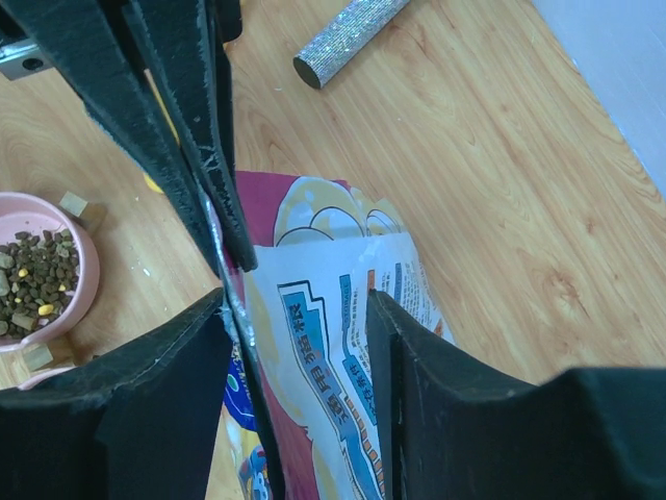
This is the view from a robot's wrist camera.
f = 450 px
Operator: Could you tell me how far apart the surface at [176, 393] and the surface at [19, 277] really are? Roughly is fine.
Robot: It's about 0.35 m.
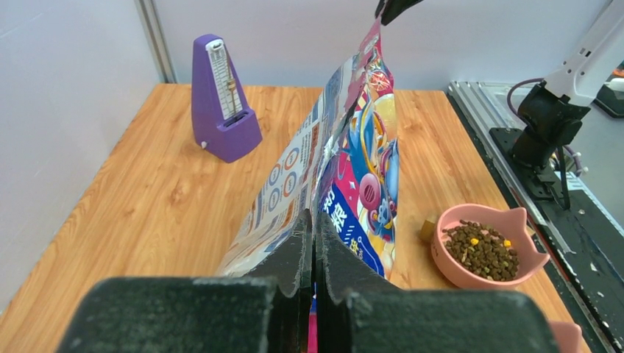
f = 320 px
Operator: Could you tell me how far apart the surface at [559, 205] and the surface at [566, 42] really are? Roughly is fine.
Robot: It's about 0.50 m.
